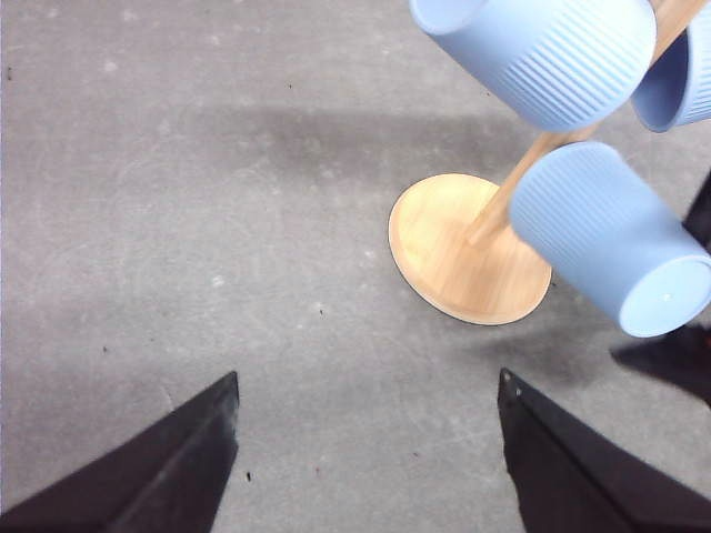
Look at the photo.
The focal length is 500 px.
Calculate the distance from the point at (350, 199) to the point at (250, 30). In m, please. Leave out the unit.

0.227

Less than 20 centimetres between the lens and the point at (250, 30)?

No.

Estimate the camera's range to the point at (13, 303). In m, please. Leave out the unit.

0.331

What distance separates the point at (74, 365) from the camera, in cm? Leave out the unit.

32.2

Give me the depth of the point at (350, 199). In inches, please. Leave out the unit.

17.7

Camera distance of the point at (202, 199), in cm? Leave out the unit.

41.0

